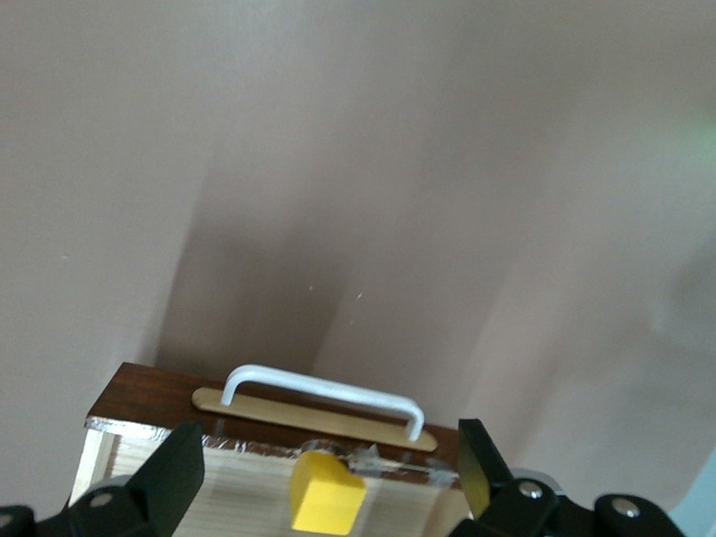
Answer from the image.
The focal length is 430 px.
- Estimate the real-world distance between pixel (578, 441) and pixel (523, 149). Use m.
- Roughly 0.42 m
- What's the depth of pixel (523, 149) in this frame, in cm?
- Roughly 47 cm
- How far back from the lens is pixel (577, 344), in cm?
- Roughly 56 cm
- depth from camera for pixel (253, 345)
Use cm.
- Roughly 47 cm
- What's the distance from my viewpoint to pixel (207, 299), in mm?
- Roughly 442 mm
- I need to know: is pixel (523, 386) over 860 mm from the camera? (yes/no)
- No
